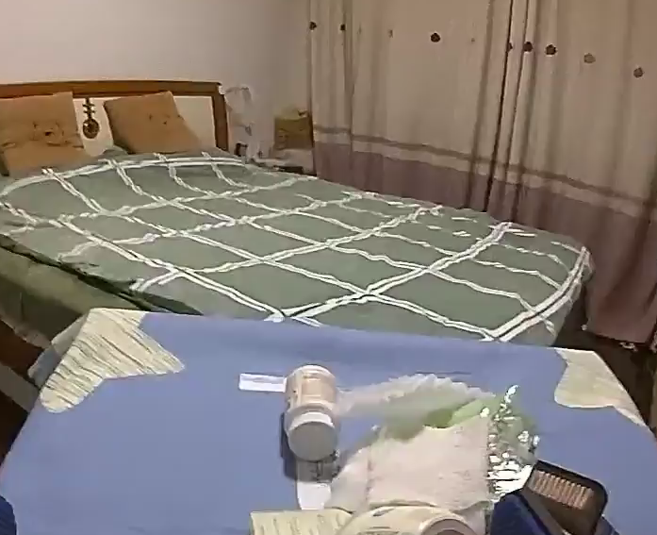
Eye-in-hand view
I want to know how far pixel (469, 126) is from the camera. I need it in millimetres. About 3205 millimetres.
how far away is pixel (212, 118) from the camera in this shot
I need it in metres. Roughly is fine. Somewhere near 3.23 metres.
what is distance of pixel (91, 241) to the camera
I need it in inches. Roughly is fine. That's 62 inches.
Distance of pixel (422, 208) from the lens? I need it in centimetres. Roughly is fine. Depth: 251 centimetres.
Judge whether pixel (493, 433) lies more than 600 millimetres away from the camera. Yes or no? no
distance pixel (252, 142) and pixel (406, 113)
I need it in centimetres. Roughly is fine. I'd say 99 centimetres.
